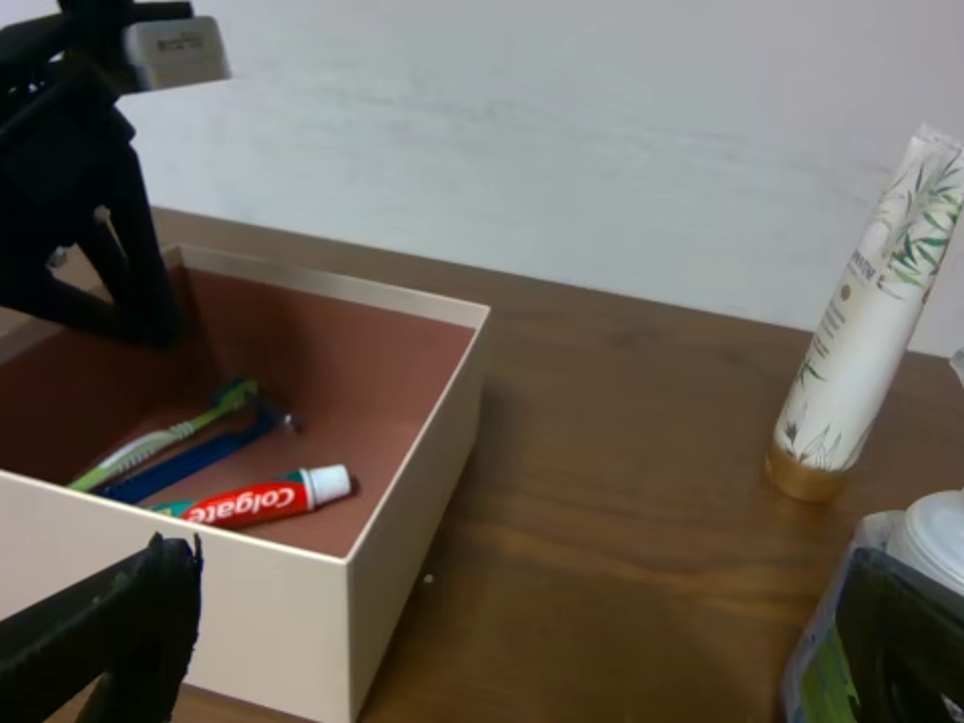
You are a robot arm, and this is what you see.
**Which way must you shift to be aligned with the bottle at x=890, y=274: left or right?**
It's right for the bottle at x=890, y=274.

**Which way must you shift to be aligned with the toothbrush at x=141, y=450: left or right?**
It's left for the toothbrush at x=141, y=450.

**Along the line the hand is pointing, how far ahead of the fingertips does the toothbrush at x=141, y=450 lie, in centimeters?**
About 21.2 centimeters along the axis.

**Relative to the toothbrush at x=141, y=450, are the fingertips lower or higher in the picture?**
In the picture, the fingertips appear lower than the toothbrush at x=141, y=450.

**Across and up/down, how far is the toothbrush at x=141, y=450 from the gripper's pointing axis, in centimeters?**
Move the gripper 19.6 centimeters to the left and 11.2 centimeters down.

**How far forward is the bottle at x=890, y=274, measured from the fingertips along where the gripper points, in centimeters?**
Approx. 23.1 centimeters.

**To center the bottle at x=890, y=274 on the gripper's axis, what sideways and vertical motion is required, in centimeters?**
In the end effector's frame, pointing the fingers straight at the bottle at x=890, y=274 calls for a shift of 17.9 centimeters to the right and 2.2 centimeters down.

